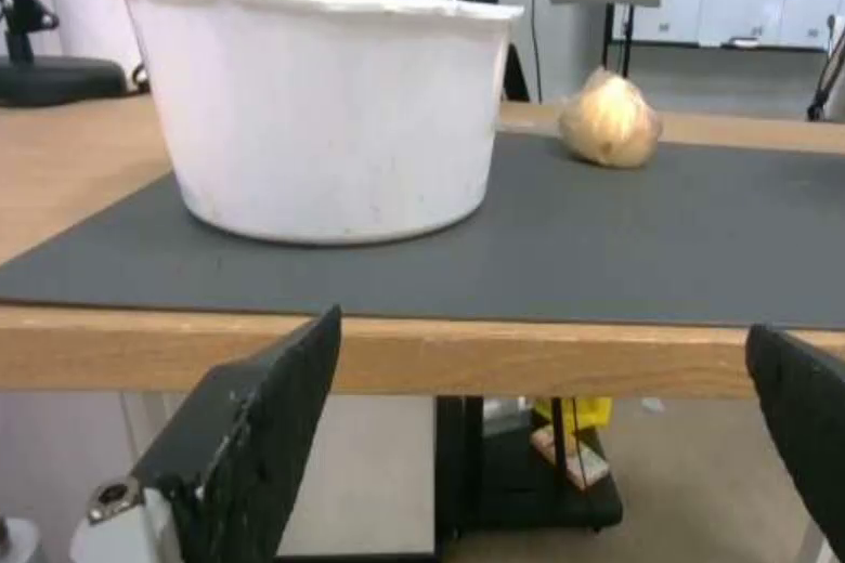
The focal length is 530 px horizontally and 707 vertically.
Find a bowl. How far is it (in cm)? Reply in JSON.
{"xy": [324, 112], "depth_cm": 26.3}
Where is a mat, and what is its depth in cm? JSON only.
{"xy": [632, 241], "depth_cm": 34.6}
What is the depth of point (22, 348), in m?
0.235
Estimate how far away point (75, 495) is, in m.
0.983
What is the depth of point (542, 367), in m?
0.255
